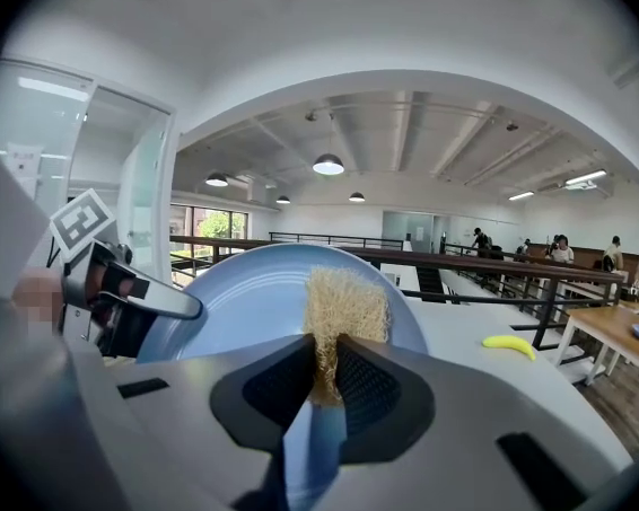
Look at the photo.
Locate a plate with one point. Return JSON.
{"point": [252, 305]}

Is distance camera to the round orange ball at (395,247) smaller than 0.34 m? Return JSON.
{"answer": null}

